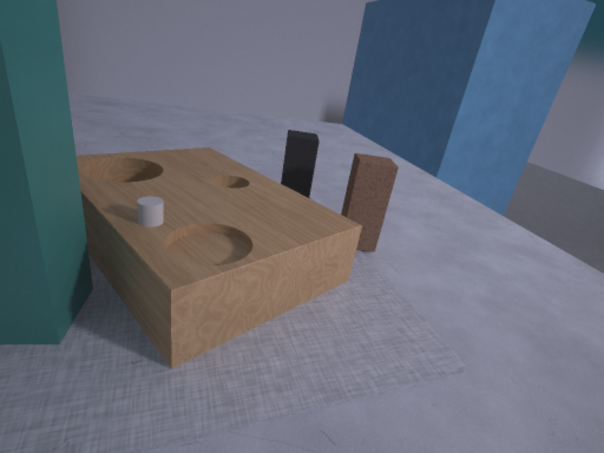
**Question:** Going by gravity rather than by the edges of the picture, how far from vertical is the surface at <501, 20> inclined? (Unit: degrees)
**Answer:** 0°

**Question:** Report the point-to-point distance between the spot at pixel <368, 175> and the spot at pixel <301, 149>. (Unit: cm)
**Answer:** 7 centimeters

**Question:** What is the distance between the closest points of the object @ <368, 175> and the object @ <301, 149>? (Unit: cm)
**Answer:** 4 centimeters

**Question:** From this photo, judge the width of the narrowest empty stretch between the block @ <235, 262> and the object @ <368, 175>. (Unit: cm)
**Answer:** 3 centimeters

